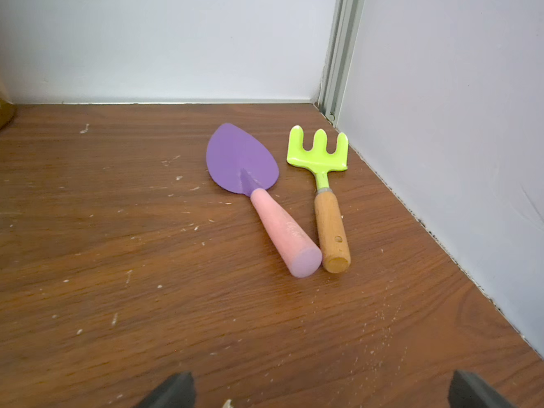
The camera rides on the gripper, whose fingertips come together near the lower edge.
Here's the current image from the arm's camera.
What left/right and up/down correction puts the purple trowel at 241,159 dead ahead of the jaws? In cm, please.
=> left 8.0 cm / up 1.6 cm
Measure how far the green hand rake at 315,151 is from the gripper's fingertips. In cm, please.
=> 28.5 cm
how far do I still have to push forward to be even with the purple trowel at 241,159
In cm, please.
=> 25.5 cm
